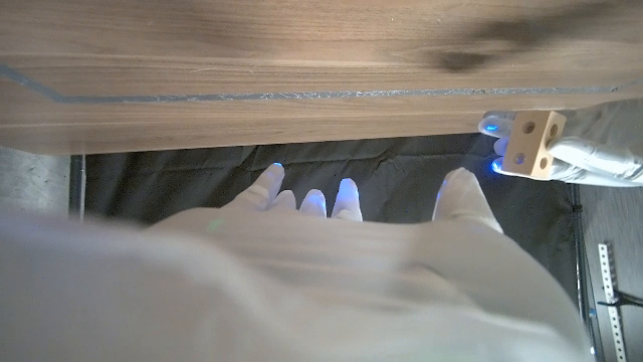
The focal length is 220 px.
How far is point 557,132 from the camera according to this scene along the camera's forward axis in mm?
233

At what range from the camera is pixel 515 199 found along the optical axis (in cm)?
78.5

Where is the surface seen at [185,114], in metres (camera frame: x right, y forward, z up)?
(-0.234, 0.372, 0.115)

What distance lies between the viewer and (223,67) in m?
0.271

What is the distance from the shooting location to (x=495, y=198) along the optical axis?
765mm

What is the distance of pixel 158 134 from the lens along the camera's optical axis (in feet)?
1.449

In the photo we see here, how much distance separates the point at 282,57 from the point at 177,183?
44.7 cm

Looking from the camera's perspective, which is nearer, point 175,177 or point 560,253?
point 175,177

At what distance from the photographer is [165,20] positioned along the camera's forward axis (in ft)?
0.652

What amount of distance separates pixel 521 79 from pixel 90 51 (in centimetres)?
61.4

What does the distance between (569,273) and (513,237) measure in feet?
0.942

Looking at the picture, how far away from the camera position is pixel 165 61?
24.8 cm

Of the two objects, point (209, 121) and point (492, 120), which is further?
point (209, 121)

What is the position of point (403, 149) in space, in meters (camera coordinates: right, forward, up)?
(0.238, 0.685, 0.111)

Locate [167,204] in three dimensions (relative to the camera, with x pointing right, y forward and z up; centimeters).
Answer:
(-38.9, 54.6, -3.6)

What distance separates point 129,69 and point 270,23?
0.578ft

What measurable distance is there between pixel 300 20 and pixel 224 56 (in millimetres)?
98

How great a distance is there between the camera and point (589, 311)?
32.35 inches

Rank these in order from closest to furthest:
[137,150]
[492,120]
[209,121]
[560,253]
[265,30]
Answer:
[265,30] < [492,120] < [209,121] < [137,150] < [560,253]

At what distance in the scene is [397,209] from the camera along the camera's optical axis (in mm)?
675

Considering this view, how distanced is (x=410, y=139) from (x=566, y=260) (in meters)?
0.755

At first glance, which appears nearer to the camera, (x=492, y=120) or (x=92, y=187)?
(x=492, y=120)

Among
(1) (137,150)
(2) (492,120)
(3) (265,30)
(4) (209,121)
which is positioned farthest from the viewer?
(1) (137,150)
